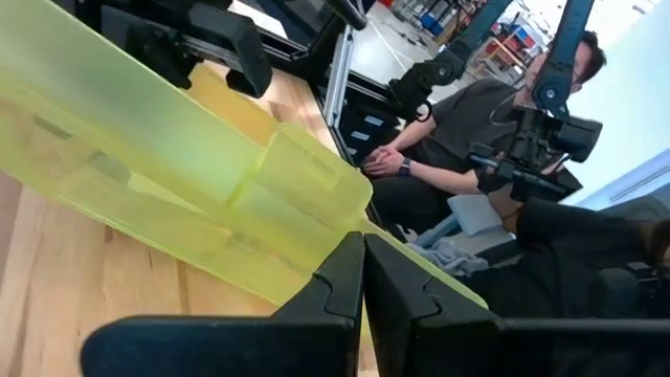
Distance from the spot at <475, 172> to the spot at <192, 298> in centimeters? Format: JSON

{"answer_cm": 116.3}

Looking at this photo, what's the depth of the spot at <512, 282> in centimeters? Format: JSON

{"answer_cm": 74.8}

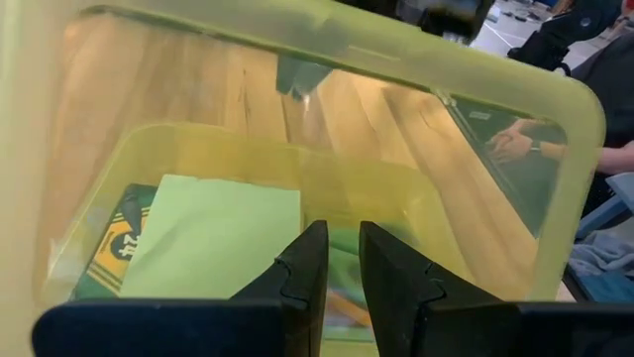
Distance from the spot at <596, 30> to the spot at <396, 194> in centimeters? Format: JSON

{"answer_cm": 46.9}

Looking at this photo, what's the depth of the spot at <297, 259> in centimeters? Format: JSON

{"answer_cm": 7.6}

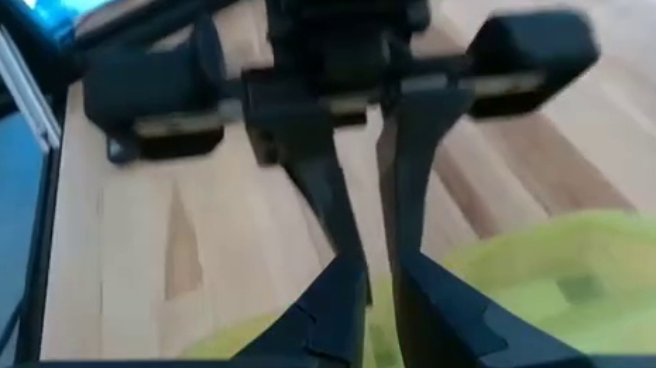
Distance from the spot at <529, 272> to the spot at <240, 103> in centimeters? Format: JSON

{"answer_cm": 19.3}

Looking at this photo, what's the depth of the spot at <529, 272> in centimeters? Format: JSON

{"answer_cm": 26.0}

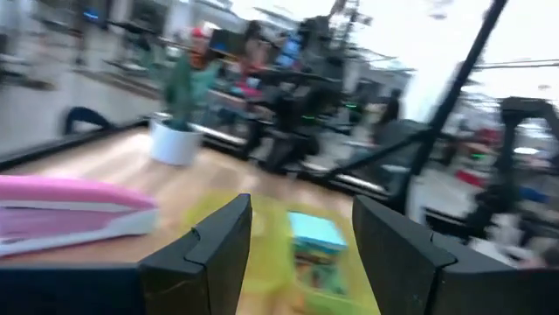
Distance from the spot at <188, 243> to the spot at <421, 58> in centimeters? Format: JSON

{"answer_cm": 376.9}

Looking at this photo, what's the depth of the spot at <188, 243> in centimeters? Format: JSON

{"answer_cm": 6.7}

